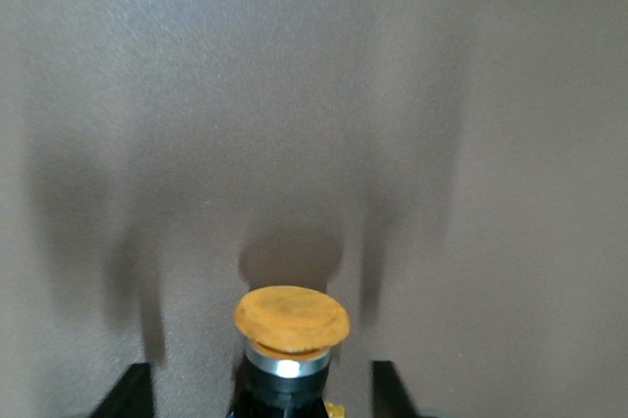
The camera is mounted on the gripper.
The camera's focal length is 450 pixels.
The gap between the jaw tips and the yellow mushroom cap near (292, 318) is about 3.5cm.
